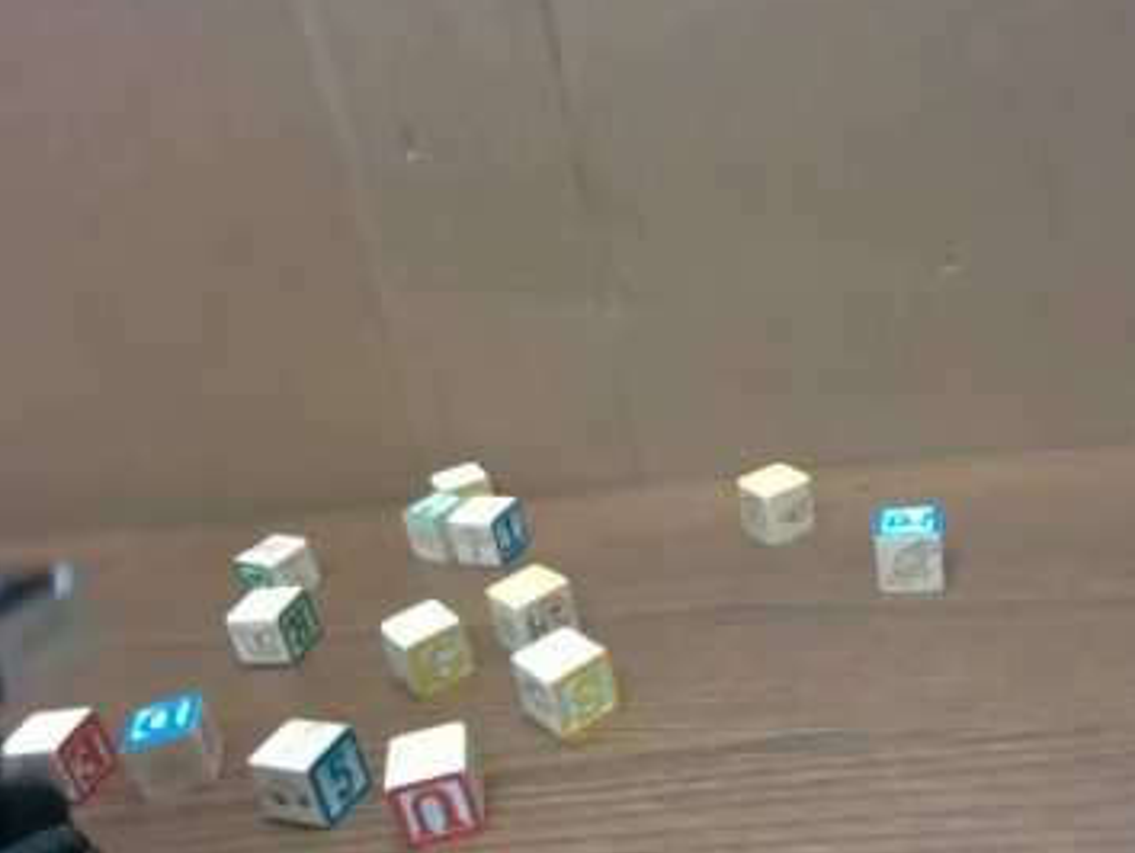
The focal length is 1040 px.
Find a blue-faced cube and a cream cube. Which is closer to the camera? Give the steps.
Blue-faced cube: at (908, 524), depth ≈ 48.0 cm
Cream cube: at (774, 492), depth ≈ 54.2 cm
Comparison: 48.0 < 54.2
Closer: blue-faced cube
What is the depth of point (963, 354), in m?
0.588
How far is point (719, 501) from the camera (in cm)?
61.7
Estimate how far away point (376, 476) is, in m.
0.708
